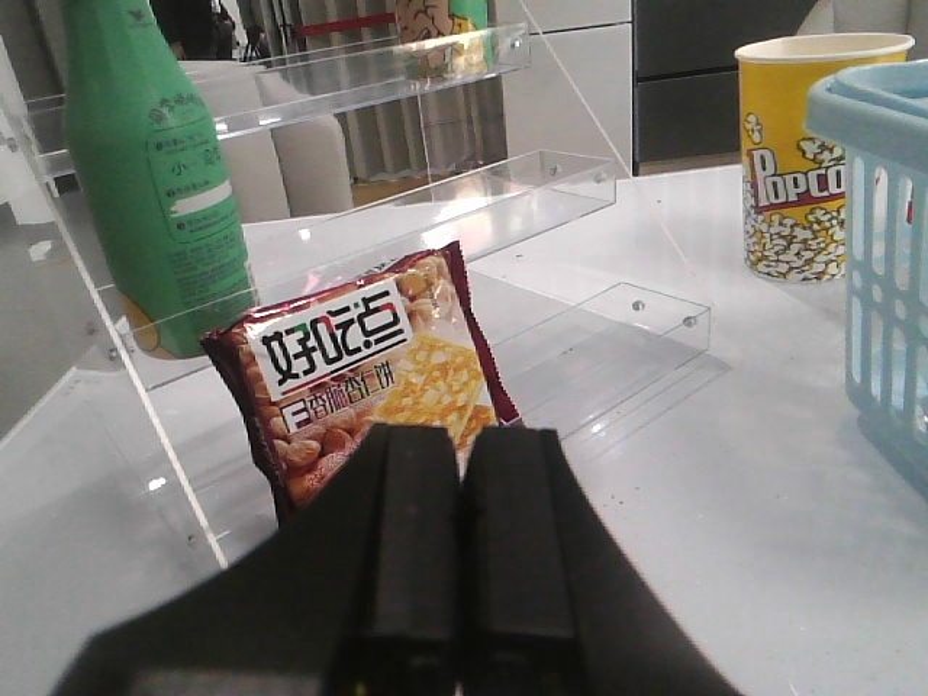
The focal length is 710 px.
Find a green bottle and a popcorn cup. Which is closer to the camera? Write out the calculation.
Green bottle: at (139, 131), depth ≈ 31.1 cm
Popcorn cup: at (793, 170), depth ≈ 53.6 cm
Comparison: 31.1 < 53.6
Answer: green bottle
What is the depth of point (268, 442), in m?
0.33
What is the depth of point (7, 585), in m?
0.37
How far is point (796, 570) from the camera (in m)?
0.32
